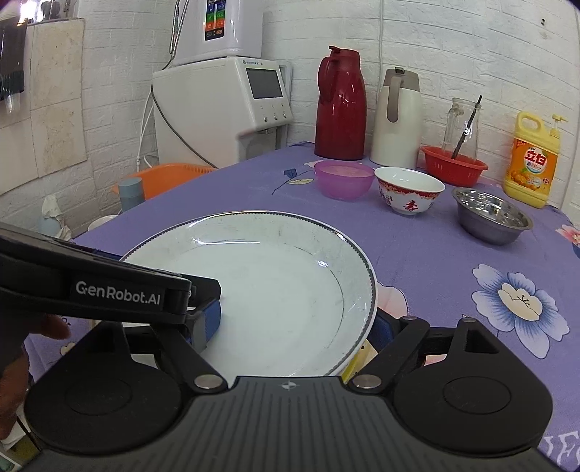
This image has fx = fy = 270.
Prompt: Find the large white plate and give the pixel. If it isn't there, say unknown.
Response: (x=272, y=272)

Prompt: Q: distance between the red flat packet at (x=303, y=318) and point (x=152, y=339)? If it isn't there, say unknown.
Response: unknown

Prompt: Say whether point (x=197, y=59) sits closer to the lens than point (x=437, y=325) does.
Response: no

